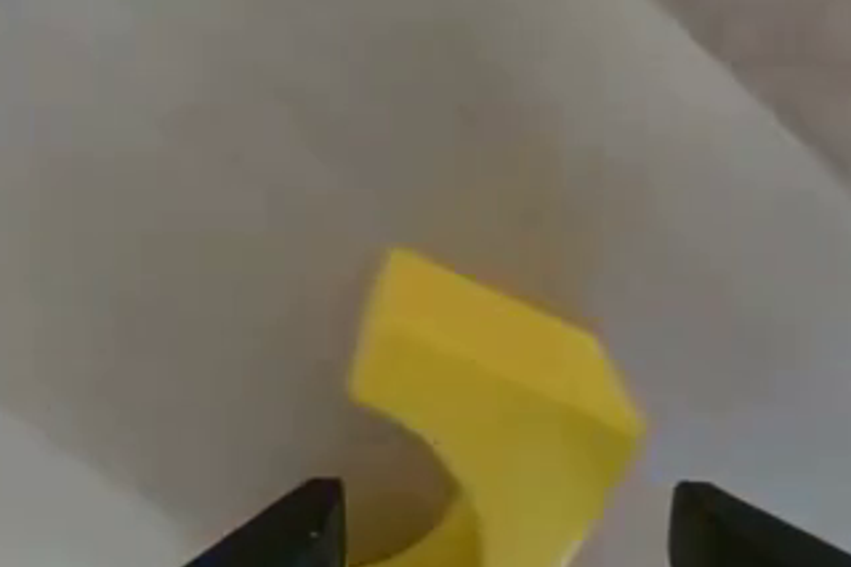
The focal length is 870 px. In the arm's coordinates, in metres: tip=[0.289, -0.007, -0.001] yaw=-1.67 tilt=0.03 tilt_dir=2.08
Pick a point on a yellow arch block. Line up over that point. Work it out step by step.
Yellow arch block: at (477, 368)
Spot straight below the gripper: (513, 521)
Error right in the image ≈ -0.005 m
Error up in the image ≈ 0.025 m
Image right, in the arm's axes = (cos(yaw), sin(yaw)) = (cos(-1.67), sin(-1.67)) = (-0.099, -0.995)
Image up, in the arm's axes = (-sin(yaw), cos(yaw)) = (0.995, -0.099)
Move = error right * image right + error up * image up = -0.005 * (-0.099, -0.995) + 0.025 * (0.995, -0.099) = (0.025, 0.003) m
New position = tip + move = (0.289, -0.007) + (0.025, 0.003) = (0.314, -0.004) m
Distance to move = sqrt(0.025^2 + 0.003^2) = 0.025 m
Lined up before moving (within 0.02 m)? 0.025 >= 0.02, so no
